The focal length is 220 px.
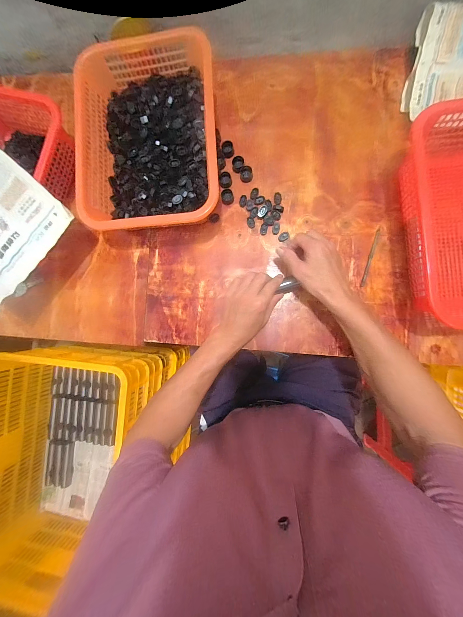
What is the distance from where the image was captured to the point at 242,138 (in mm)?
447

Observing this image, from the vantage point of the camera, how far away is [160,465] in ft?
0.983

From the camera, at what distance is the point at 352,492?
225mm

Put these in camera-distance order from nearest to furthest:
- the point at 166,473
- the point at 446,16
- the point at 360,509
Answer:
the point at 360,509, the point at 166,473, the point at 446,16

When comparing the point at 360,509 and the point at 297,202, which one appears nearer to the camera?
the point at 360,509

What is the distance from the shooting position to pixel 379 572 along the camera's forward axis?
0.530 feet

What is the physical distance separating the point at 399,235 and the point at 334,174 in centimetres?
17.1

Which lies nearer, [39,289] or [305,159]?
[305,159]

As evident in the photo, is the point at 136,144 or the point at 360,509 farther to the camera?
the point at 136,144

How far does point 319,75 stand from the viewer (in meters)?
0.430

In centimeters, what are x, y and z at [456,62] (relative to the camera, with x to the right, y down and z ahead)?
(38.5, -42.1, 37.2)

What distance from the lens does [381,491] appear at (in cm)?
23.4

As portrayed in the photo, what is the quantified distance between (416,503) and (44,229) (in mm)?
639

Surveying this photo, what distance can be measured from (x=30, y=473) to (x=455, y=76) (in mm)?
1438

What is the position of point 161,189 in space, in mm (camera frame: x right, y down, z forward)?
(-142, -241, 439)

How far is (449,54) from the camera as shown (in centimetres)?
37.0

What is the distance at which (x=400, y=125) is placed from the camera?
413mm

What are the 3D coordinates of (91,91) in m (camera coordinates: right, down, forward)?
(-0.265, -0.412, 0.412)

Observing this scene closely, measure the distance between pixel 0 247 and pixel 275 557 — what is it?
57.9cm

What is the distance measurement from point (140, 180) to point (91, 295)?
26.2 cm

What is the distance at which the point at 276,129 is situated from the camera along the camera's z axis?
0.441 metres

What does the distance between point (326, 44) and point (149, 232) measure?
499mm

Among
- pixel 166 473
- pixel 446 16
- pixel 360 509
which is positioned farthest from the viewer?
pixel 446 16
